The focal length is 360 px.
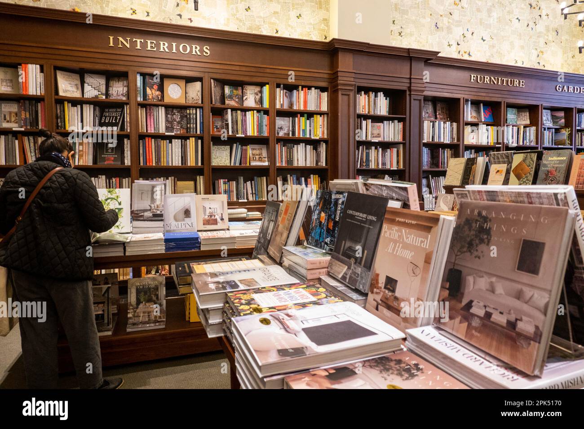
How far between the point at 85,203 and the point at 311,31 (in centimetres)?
374

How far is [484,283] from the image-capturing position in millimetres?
718

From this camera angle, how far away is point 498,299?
2.24 feet

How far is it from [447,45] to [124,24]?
4253mm

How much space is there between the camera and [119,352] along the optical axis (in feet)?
7.78

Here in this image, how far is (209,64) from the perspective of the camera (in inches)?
153

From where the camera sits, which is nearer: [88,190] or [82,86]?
[88,190]

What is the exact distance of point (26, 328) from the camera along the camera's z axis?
1.96 m

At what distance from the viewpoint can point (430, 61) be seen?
15.3 ft

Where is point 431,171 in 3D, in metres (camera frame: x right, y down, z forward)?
(1.97, -0.61, 5.06)

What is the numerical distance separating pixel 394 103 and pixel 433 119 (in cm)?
64

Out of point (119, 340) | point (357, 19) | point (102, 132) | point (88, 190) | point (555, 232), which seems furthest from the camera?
point (357, 19)

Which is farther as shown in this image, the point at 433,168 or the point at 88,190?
the point at 433,168

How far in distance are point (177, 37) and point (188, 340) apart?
10.0ft

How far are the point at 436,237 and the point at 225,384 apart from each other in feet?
6.22

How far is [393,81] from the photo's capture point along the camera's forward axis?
4.49m

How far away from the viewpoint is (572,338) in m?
0.71

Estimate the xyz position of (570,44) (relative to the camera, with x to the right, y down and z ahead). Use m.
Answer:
(4.52, -2.76, 5.82)

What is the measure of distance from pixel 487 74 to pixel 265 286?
520 centimetres

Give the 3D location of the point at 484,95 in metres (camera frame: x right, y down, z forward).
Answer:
(2.69, -1.66, 5.01)

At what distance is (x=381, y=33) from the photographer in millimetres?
4480

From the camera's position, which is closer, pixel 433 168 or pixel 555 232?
pixel 555 232

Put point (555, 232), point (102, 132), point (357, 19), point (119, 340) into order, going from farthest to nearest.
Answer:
point (357, 19) → point (102, 132) → point (119, 340) → point (555, 232)
